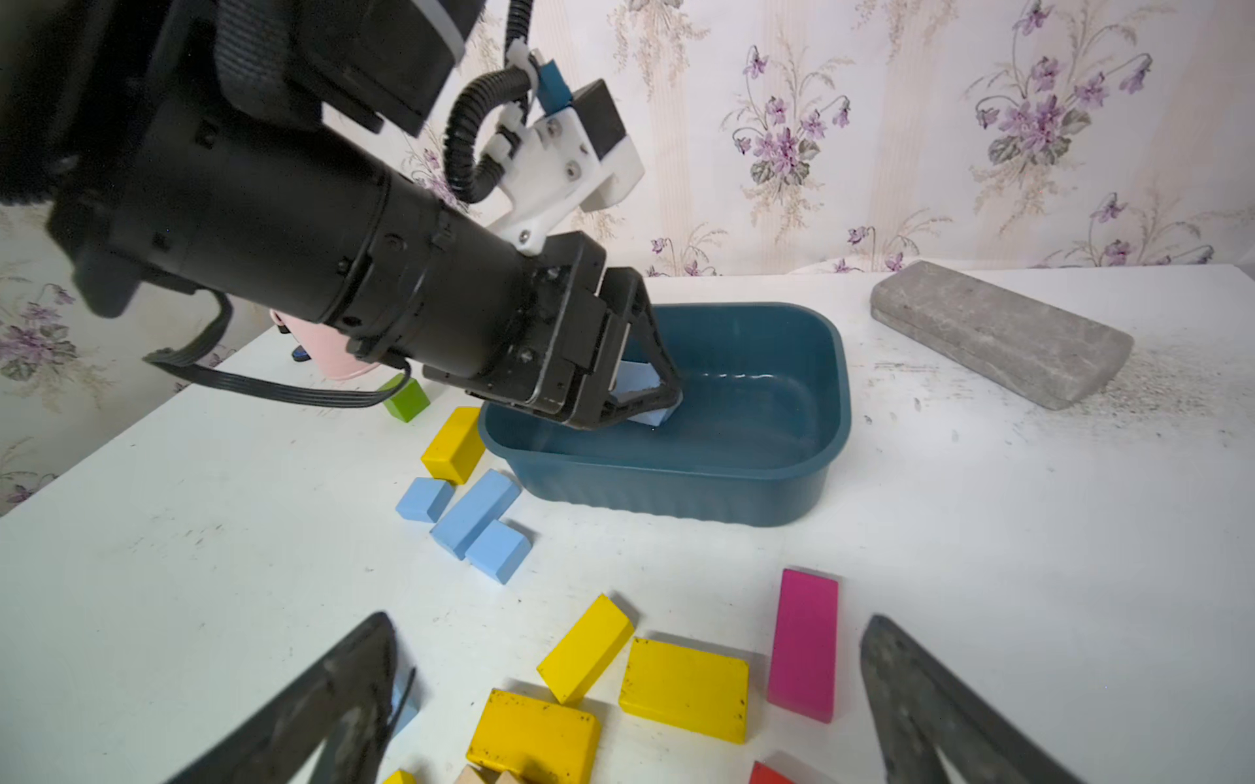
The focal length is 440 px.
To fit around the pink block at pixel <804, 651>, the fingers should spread 2.9 cm.
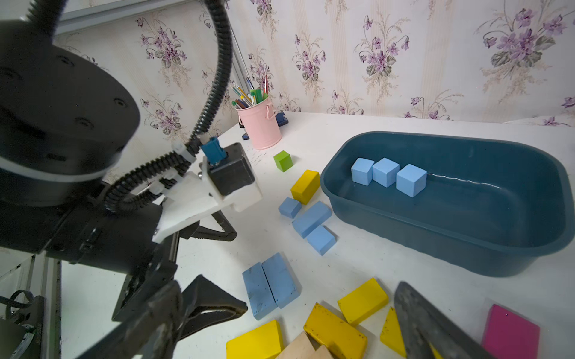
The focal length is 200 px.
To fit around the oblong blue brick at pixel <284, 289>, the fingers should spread 3.0 cm.
